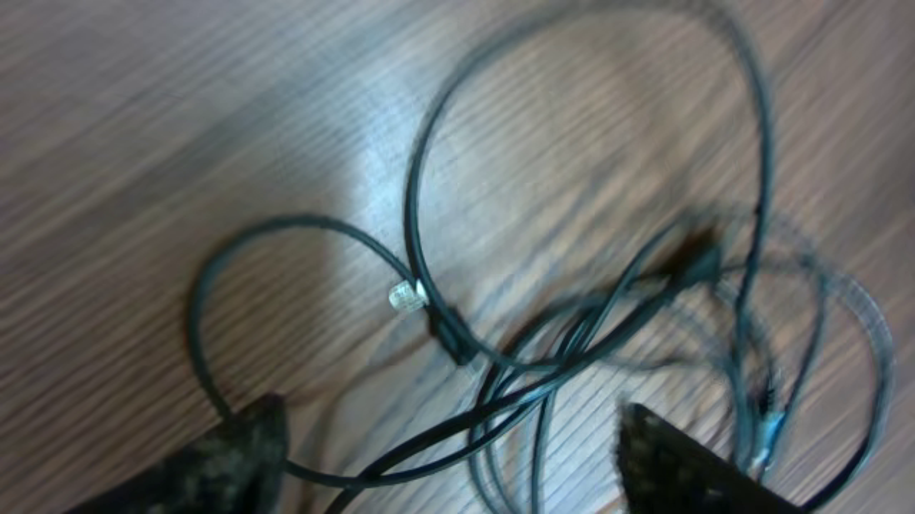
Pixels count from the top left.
What's the straight-line gap from fingertip to the silver plug near <405, 297>? Roughly is fine. Answer: 9 cm
